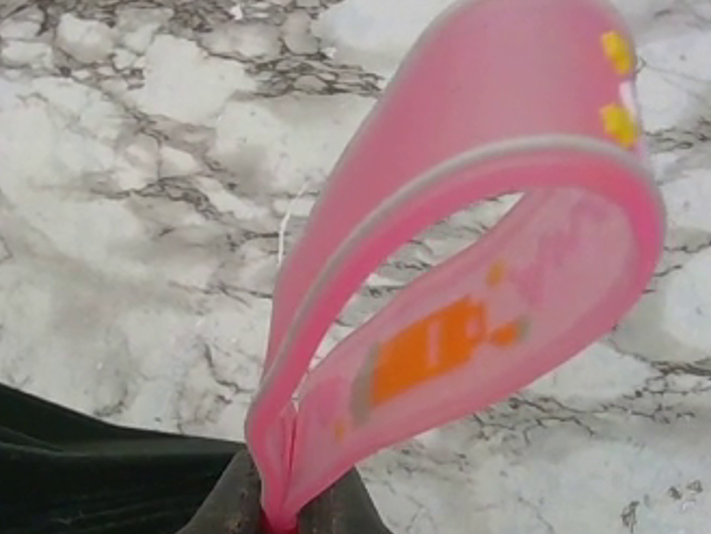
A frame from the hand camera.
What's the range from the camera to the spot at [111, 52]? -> 43 centimetres.
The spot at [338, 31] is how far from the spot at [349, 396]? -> 31 centimetres.
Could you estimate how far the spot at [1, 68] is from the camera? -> 45 centimetres.
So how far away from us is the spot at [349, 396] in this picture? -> 12 centimetres.
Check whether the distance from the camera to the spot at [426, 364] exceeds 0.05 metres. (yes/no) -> Yes.
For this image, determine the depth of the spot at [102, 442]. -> 16 centimetres.
